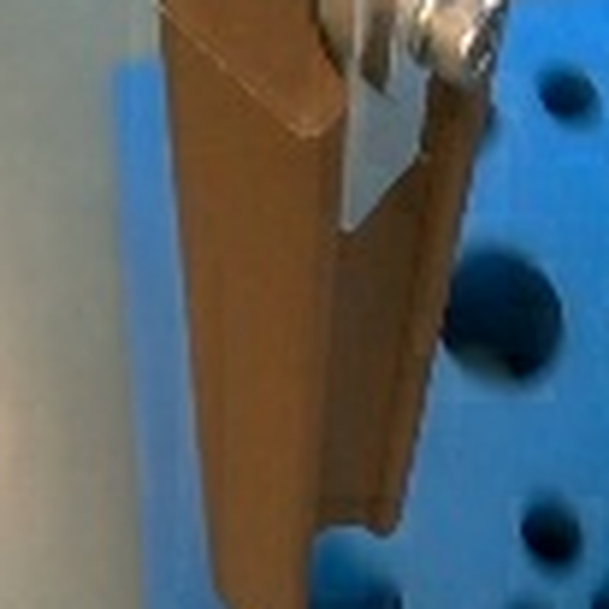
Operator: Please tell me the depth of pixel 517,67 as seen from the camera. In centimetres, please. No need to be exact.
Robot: 36cm
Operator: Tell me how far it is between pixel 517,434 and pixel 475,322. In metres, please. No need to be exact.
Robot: 0.06m
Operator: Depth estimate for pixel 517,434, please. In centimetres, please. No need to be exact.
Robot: 29cm
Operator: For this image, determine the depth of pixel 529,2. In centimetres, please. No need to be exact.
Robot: 37cm
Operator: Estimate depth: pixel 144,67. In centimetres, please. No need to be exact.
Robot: 36cm
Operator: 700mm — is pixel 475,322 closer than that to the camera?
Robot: Yes
